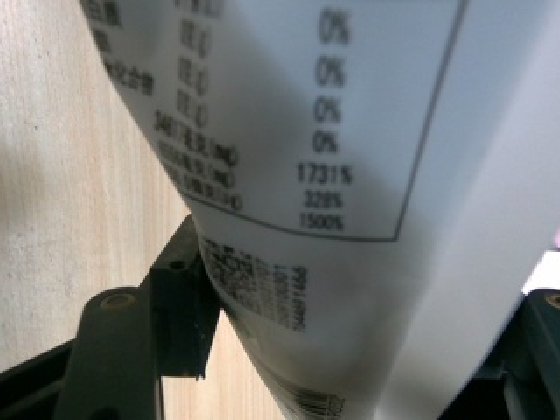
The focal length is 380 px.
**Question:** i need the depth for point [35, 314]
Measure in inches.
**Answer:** 5.8 inches

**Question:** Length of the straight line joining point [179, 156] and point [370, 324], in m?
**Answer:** 0.042 metres

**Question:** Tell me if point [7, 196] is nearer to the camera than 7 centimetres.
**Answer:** Nope

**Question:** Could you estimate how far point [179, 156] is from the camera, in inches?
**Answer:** 2.2 inches

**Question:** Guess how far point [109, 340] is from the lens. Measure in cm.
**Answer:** 6.2 centimetres

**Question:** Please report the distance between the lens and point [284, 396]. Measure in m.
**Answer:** 0.086 metres

